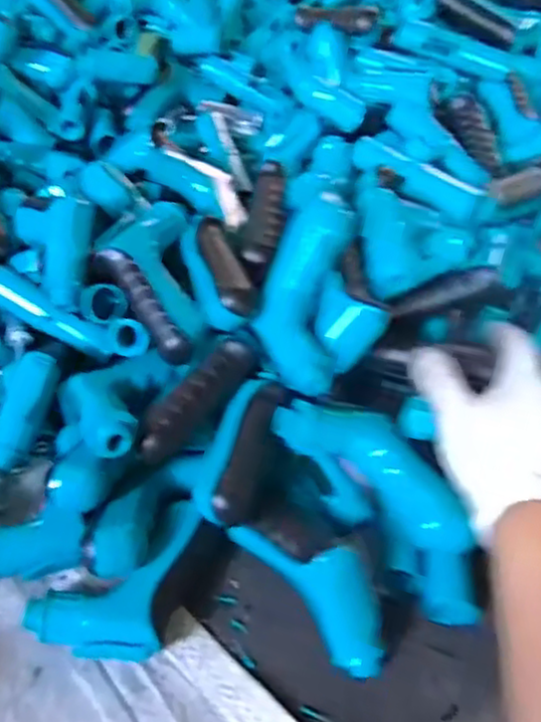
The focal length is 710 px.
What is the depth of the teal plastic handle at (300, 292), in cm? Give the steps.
Edges: (324, 192), (297, 392)
Actual span ≈ 14.6 cm
Span in the image = sqrt((324 - 297)^2 + (392 - 192)^2) = 202 px
Distance from the camera = focal length * actual span / span in the image = 710 * 14.6 / 202 = 51.3 cm
